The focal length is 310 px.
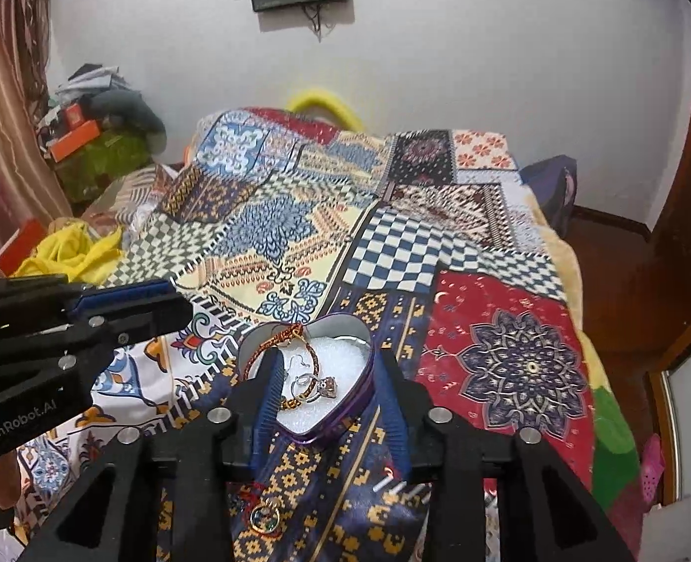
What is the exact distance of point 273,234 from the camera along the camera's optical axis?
1.058 ft

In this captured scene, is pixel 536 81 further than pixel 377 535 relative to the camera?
Yes

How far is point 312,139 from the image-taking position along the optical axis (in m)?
0.640

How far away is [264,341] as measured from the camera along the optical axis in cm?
22.5

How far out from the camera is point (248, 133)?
0.562 m

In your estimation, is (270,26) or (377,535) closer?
(377,535)

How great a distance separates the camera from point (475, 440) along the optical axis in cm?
6.7

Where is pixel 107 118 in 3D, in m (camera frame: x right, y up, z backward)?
(-1.189, 0.837, -1.035)

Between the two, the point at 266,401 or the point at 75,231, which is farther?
the point at 75,231

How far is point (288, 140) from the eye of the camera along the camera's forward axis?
554 mm

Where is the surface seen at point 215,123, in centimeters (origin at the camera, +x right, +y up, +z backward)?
(-28.0, 34.9, -56.7)

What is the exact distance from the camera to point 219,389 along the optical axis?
21.7cm

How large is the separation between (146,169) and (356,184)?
2.843ft

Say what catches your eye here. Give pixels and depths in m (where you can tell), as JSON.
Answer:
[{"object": "bedspread", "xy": [484, 351], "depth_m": 0.218}, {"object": "heart-shaped tin", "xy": [358, 338], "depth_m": 0.220}, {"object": "small multicoloured ring", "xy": [265, 519]}, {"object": "brown stone", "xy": [326, 387], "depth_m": 0.191}]

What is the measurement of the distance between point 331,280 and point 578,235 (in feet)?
5.296

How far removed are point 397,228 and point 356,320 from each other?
153 mm

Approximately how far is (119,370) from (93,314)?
144mm

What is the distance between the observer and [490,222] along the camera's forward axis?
43.6cm
